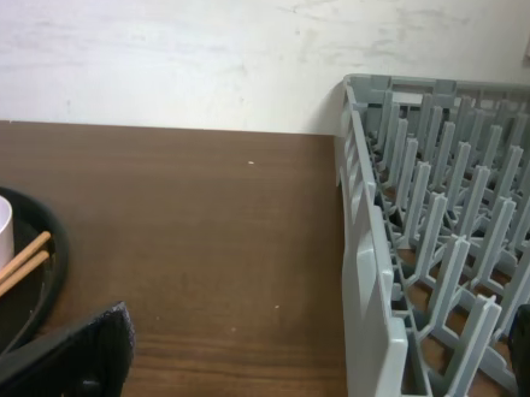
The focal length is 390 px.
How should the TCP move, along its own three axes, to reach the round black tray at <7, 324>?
Shift 22.6 cm left, 14.3 cm down and 13.9 cm forward.

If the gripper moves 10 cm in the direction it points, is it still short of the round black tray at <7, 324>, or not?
Yes

